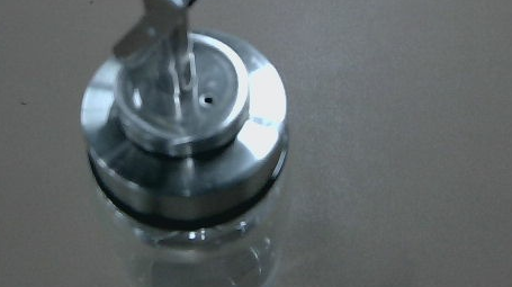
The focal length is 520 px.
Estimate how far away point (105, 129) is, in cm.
12.0
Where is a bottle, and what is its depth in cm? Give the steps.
Pixel: (185, 108)
Endpoints: (83, 130), (286, 130)
Span in pixels = 286 - 83 = 203 px
Physical span ~ 4.7 cm
Depth = focal length * physical span / span in pixels = 520 * 4.7 / 203 = 12.0 cm
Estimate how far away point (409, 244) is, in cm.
26.5
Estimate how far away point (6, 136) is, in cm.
31.6
